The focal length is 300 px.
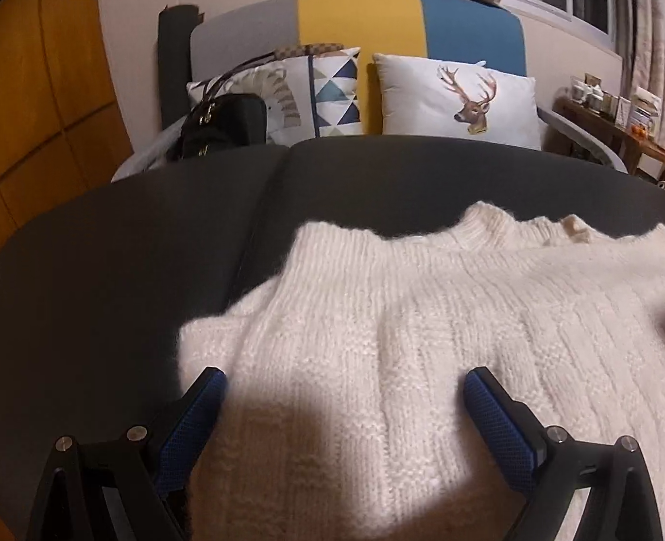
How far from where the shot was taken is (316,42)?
27.76 inches

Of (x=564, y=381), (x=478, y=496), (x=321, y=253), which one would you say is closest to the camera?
(x=478, y=496)

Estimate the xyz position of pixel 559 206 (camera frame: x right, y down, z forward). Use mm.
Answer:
(247, -75, 251)

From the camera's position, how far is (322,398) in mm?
98

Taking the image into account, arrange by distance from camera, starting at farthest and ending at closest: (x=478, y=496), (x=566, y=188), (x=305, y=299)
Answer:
(x=566, y=188), (x=305, y=299), (x=478, y=496)

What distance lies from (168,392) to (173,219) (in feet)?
0.671

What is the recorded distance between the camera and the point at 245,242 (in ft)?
0.795

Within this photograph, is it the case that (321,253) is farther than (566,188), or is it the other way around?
(566,188)

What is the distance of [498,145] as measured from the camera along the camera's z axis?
1.227 feet

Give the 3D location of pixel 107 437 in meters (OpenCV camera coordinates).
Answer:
(-0.142, 0.100, 0.123)

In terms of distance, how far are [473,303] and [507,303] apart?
17mm

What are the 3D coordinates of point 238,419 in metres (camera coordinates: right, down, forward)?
(-0.034, 0.053, 0.093)

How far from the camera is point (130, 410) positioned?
13.8cm

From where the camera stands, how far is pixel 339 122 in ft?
2.405

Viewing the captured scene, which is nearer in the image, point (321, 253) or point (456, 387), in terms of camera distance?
point (456, 387)

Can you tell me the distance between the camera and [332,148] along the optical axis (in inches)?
14.78

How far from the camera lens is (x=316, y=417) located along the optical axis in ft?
0.305

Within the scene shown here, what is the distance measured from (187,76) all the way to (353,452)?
1.132 m

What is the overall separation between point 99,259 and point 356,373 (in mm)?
317

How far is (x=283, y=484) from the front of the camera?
0.077 meters

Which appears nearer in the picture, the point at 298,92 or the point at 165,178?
the point at 165,178

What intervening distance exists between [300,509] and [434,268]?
12.8 cm

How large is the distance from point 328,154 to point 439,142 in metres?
0.158
